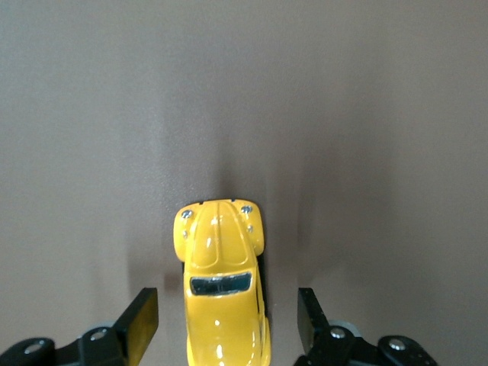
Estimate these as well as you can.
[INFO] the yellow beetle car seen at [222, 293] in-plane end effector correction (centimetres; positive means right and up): (-0.1, 1.4)
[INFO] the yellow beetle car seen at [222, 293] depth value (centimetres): 13.8
